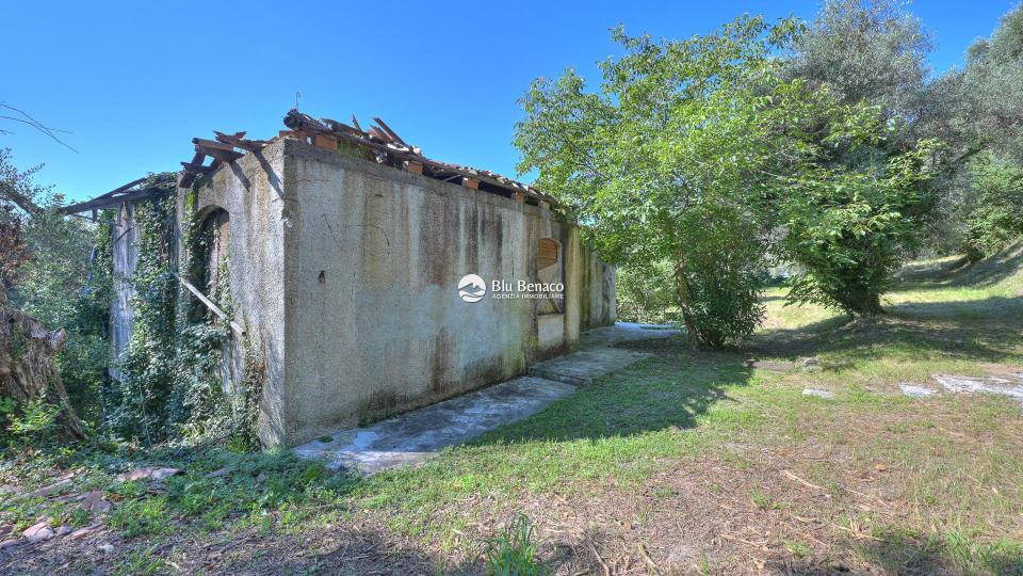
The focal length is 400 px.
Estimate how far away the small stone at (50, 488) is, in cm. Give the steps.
Endpoints: (32, 496), (72, 480)
Physical size ~ 32.2 cm
Size in the image = sqrt((72 - 32)**2 + (496 - 480)**2) = 43 px
Distance from the camera = focal length * physical size / size in the image = 400 * 32.2 / 43 = 299.5 cm
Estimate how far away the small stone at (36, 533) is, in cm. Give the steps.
Endpoints: (23, 537), (52, 527)
Physical size ~ 18.7 cm
Size in the image = sqrt((52 - 23)**2 + (537 - 527)**2) = 31 px
Distance from the camera = focal length * physical size / size in the image = 400 * 18.7 / 31 = 241.3 cm
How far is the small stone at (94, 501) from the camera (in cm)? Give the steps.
Endpoints: (80, 502), (111, 502)
Physical size ~ 21.5 cm
Size in the image = 111 - 80 = 31 px
Distance from the camera = focal length * physical size / size in the image = 400 * 21.5 / 31 = 277.4 cm
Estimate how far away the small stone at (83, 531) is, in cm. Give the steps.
Endpoints: (67, 538), (103, 525)
Physical size ~ 23.4 cm
Size in the image = sqrt((103 - 67)**2 + (538 - 525)**2) = 38 px
Distance from the camera = focal length * physical size / size in the image = 400 * 23.4 / 38 = 246.3 cm
